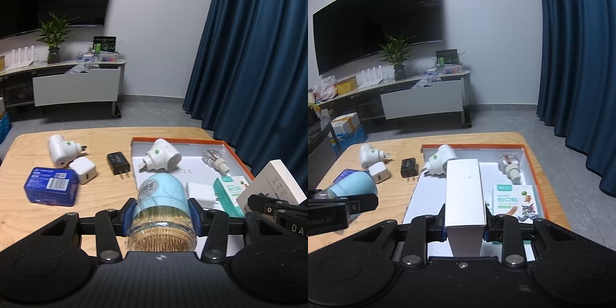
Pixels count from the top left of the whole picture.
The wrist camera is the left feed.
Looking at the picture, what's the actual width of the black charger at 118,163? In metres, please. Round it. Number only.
0.03
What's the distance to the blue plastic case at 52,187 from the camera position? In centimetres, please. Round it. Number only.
23
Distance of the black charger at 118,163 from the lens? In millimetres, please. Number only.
319
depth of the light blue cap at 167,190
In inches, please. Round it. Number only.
5
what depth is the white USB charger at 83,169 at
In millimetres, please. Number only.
279
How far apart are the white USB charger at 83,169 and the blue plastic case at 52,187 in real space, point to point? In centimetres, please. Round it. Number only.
7
